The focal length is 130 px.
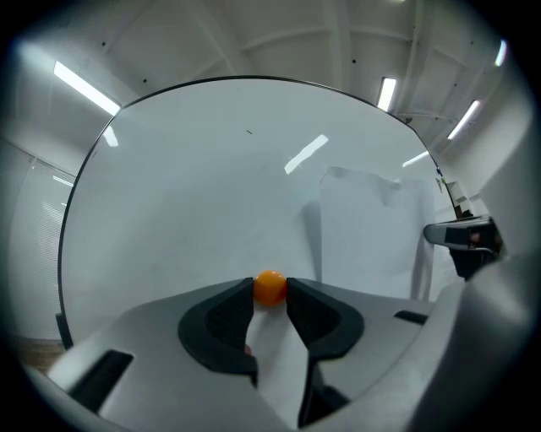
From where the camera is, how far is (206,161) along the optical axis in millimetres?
139

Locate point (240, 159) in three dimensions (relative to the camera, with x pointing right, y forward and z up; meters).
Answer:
(-0.036, 0.144, 0.069)

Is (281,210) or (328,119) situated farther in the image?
(328,119)

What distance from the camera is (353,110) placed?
9.41 inches

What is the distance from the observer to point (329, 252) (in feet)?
0.41

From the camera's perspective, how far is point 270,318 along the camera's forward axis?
101 mm

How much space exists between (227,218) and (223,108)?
206mm

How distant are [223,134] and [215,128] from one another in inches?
0.83

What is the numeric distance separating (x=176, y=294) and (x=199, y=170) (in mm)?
136

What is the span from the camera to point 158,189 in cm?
12.3

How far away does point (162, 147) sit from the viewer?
0.466 feet

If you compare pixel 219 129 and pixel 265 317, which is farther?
pixel 219 129

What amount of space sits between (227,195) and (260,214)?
40 mm

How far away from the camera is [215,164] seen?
13.8cm

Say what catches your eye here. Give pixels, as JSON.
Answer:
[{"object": "magnet", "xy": [270, 286]}, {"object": "paper", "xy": [363, 232]}]

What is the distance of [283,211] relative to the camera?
0.424 ft

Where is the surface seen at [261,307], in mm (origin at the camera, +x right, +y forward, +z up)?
(-8, 105, -87)
